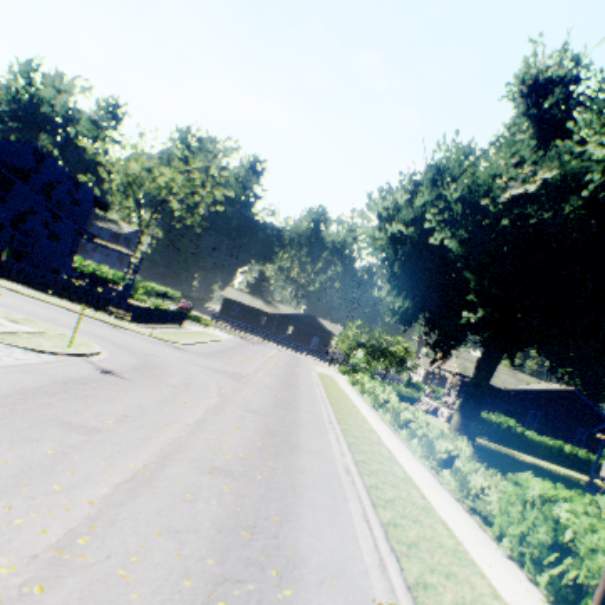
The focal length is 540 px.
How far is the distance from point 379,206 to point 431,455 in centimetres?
1677

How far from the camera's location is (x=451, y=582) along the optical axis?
26.8ft

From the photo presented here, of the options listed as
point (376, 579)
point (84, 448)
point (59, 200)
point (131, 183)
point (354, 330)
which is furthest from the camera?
point (131, 183)

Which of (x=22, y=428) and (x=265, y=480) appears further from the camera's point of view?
(x=265, y=480)

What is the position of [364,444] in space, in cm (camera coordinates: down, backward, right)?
(520, -1881, 231)

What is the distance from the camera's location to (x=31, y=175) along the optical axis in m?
49.9

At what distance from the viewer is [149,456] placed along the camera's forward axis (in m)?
10.4

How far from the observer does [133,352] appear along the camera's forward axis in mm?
23196

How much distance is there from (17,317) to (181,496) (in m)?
15.6

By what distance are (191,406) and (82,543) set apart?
32.3 feet

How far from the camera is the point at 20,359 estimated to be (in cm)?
1505

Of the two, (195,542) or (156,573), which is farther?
(195,542)

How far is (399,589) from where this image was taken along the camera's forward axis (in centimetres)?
735

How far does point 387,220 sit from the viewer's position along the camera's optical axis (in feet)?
106

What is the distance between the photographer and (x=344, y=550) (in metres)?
8.52

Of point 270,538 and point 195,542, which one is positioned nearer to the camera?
point 195,542

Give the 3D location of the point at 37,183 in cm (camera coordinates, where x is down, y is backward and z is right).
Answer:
(-942, -5008, -2136)

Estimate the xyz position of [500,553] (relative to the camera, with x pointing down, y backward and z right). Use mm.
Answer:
(5472, -10611, 4297)

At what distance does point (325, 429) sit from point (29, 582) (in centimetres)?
1528

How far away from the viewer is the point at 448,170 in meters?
22.7

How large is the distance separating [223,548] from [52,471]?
2.84 metres

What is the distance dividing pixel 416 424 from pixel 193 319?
46.2 metres

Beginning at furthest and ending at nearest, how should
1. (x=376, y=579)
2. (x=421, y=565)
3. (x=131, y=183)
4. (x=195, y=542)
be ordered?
(x=131, y=183), (x=421, y=565), (x=376, y=579), (x=195, y=542)
